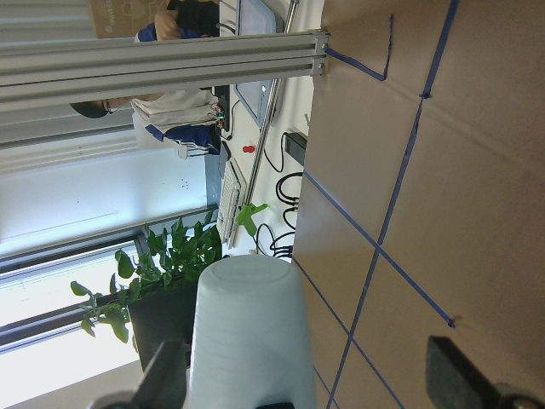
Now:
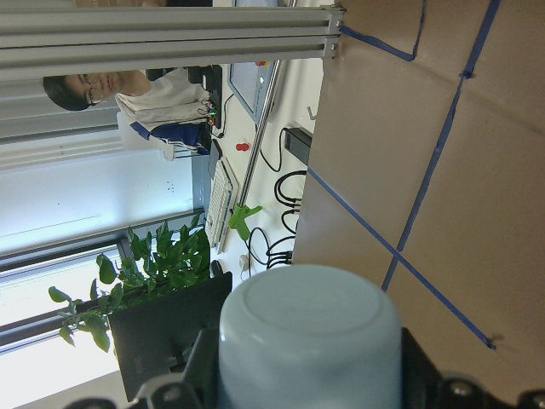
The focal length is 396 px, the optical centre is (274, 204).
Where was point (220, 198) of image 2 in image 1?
[229, 197]
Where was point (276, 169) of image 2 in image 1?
[279, 169]
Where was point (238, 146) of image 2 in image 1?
[245, 148]
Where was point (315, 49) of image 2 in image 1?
[304, 68]
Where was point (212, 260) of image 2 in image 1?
[223, 255]
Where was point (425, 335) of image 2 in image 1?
[402, 318]
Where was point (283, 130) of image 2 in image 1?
[284, 135]
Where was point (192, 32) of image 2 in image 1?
[195, 60]
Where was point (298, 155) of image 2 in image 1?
[297, 158]
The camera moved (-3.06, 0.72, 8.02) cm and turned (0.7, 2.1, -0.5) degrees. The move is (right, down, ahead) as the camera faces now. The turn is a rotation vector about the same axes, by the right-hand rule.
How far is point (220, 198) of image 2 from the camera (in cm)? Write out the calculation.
Match in image 1: (229, 197)
Lens distortion: small
With the camera's turn undone = (229, 197) rotated by (-0.7, -2.1, 0.5) degrees = (214, 201)
Disparity in x = 214 - 220 = -6 px, too small to triangulate
Estimated depth ~ 131.9 cm
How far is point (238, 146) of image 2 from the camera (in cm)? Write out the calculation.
Match in image 1: (245, 148)
Lens distortion: small
With the camera's turn undone = (245, 148) rotated by (-0.7, -2.1, 0.5) degrees = (231, 152)
Disparity in x = 231 - 238 = -7 px, too small to triangulate
Estimated depth ~ 109.5 cm
